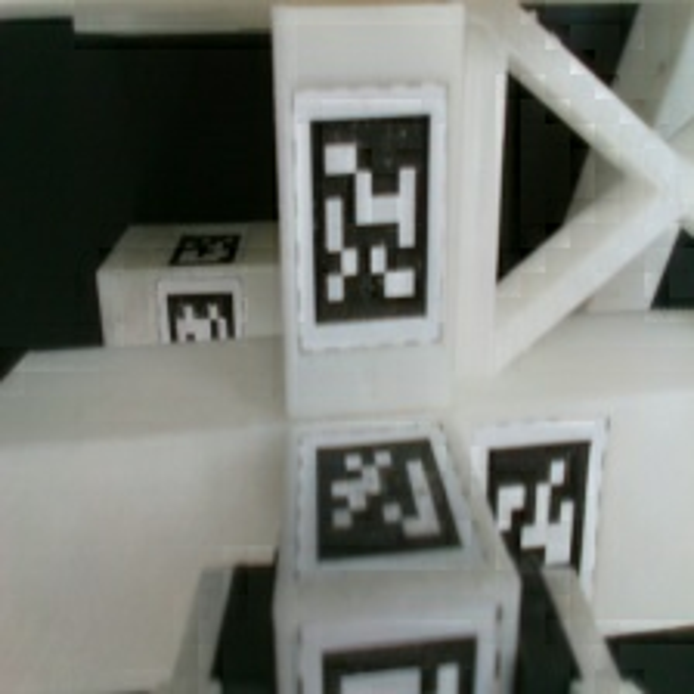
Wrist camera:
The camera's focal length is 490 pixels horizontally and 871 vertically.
less depth (the spot at (66, 274) vs the spot at (667, 48)): spot at (667, 48)
sensor-to-spot at (199, 156) distance (cm): 17.7
measured depth of the spot at (60, 119) (cm): 17.0
Distance (the spot at (553, 233), the spot at (199, 156)) (cm): 13.4
distance from camera to the spot at (202, 119) (cm): 17.5
distance between the spot at (66, 274) and the spot at (60, 119) (cm): 3.1
camera depth of the spot at (26, 326) (cm): 18.2
